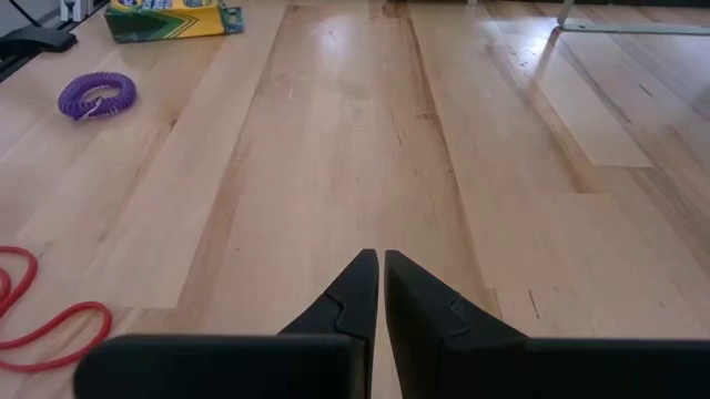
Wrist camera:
How far ahead along the tool axis is the yellow-and-green crayon box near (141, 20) from the TCP? I need it in mm. Answer in a sentence.
The axial distance from the jaws to the yellow-and-green crayon box is 262 mm.
How far do I need to slide sideways to line up with the yellow-and-green crayon box? I need it in mm. Answer in a sentence.
Seen from the wrist camera, the yellow-and-green crayon box is offset from the fingertips by 201 mm left.
Up or down, going by the wrist camera, to point the end effector at the yellow-and-green crayon box? Answer in a sentence.
In the camera picture, the jaws need to travel toward the yellow-and-green crayon box by going up.
